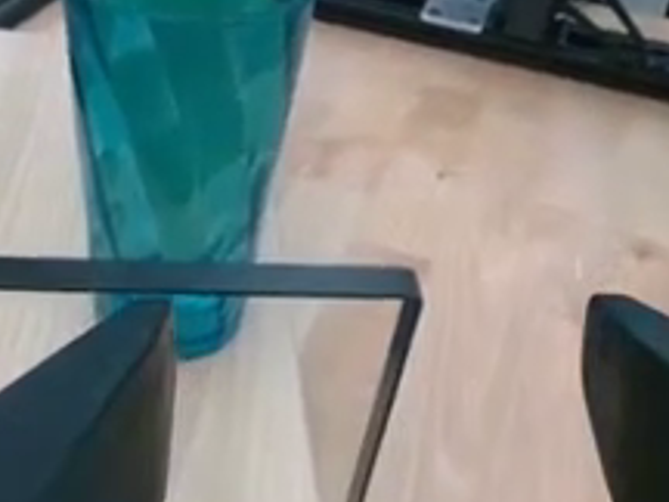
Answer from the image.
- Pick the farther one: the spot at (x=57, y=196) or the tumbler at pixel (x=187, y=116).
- the spot at (x=57, y=196)
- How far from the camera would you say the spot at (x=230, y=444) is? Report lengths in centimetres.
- about 38.2 cm
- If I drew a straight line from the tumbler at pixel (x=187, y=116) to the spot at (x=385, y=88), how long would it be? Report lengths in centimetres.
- about 41.2 cm
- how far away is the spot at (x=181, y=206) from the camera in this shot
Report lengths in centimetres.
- about 35.8 cm
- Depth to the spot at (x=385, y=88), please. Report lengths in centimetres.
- about 73.1 cm
